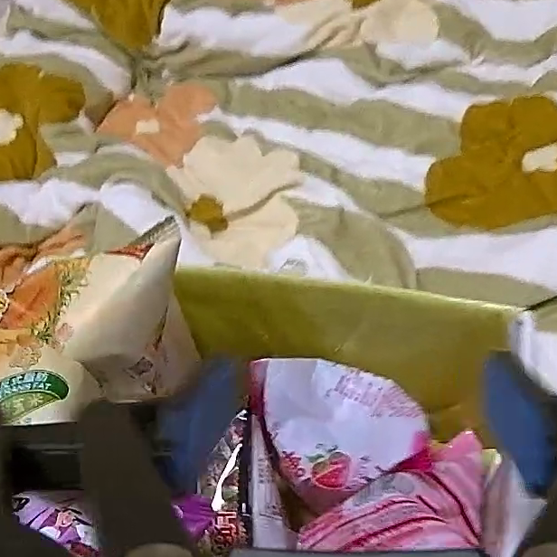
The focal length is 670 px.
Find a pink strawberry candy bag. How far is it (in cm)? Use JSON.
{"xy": [342, 427], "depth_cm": 27.1}
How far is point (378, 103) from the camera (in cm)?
86.0
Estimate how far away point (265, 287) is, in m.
0.29
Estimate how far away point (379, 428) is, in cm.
26.9
